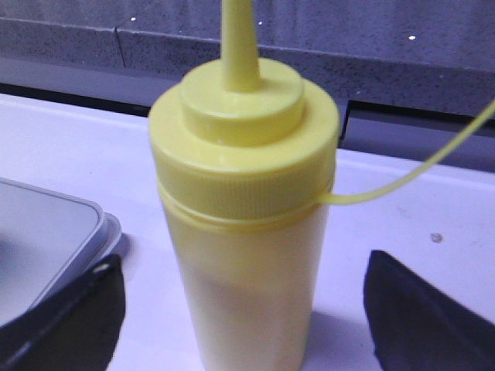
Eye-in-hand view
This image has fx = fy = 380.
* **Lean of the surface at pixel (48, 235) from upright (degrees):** 88
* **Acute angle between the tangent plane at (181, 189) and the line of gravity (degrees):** 3
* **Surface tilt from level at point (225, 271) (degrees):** 88
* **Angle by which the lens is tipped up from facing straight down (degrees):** 47
